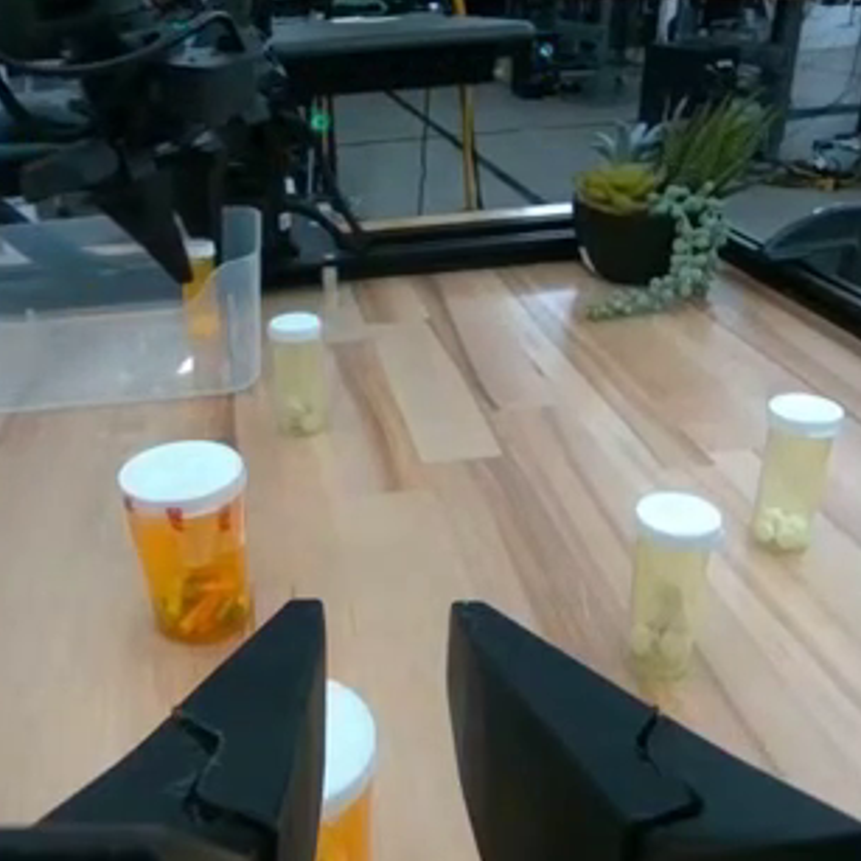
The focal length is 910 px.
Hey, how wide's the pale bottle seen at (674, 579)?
2.2 centimeters.
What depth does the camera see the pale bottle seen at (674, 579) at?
29.7 centimeters.
